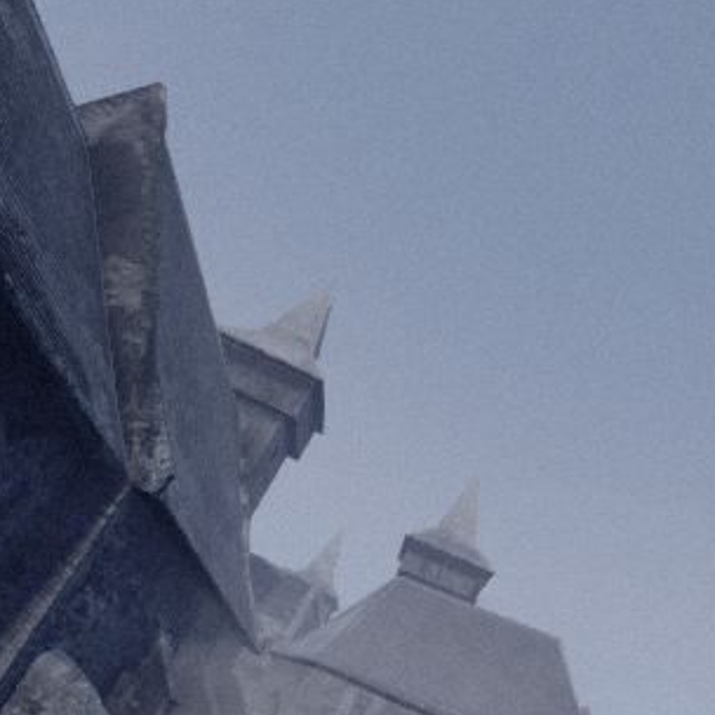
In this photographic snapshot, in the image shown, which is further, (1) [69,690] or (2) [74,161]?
(2) [74,161]

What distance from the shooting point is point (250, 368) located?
25769mm

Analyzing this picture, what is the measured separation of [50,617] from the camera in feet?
32.5

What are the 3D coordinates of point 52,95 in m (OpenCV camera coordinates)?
(-4.25, -3.69, 11.57)

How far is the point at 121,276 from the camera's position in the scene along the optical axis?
1235 centimetres

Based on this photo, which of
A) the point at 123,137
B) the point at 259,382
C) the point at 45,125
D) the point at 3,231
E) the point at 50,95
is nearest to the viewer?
the point at 3,231

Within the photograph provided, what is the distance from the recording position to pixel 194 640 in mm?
16775

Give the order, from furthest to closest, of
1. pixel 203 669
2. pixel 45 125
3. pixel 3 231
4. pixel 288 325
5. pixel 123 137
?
1. pixel 288 325
2. pixel 203 669
3. pixel 123 137
4. pixel 45 125
5. pixel 3 231

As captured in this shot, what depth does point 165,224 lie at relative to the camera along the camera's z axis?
1459 centimetres

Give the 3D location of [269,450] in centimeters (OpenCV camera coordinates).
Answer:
(-280, 317, 2537)

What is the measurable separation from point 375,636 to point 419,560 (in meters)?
8.08

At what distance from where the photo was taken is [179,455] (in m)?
14.0

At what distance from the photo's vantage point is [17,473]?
921 cm

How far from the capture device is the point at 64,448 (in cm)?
995

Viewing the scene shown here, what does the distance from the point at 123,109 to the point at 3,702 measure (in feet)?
32.3

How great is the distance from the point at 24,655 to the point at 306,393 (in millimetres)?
16061

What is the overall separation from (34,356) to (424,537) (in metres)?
28.4

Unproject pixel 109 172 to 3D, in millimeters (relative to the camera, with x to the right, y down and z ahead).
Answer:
(-4094, -3060, 13511)

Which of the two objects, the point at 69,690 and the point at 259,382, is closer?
the point at 69,690

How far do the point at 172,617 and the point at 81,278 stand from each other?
288 inches

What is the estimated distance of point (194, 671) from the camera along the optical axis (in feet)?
56.3

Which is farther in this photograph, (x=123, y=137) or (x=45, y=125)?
(x=123, y=137)

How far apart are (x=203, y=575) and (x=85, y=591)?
3.73 metres
